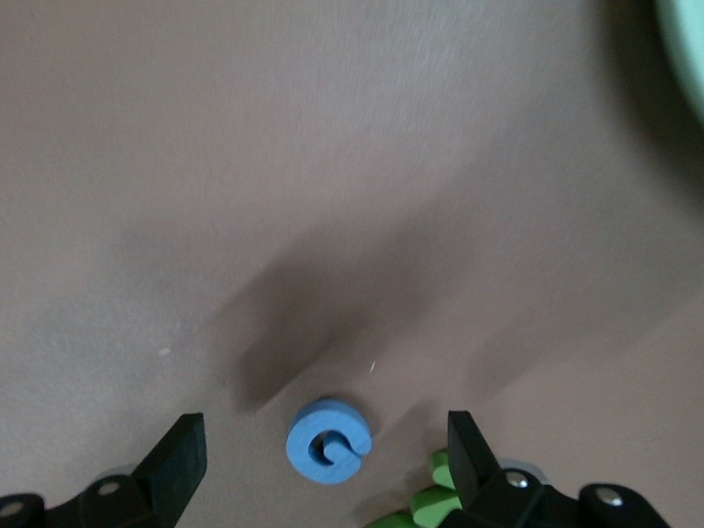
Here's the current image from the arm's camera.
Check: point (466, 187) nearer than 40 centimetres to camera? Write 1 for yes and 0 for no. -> 1
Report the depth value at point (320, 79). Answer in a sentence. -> The depth is 14.4 centimetres.
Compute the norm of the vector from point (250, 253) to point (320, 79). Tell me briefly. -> Straight line: 6.5 centimetres.
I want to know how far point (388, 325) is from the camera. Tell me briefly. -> 16.2 centimetres from the camera.
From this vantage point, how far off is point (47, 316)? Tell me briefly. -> Close to 15.6 centimetres.
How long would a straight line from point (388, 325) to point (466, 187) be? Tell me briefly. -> Roughly 5.8 centimetres.
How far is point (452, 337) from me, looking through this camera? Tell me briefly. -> About 16.3 centimetres.
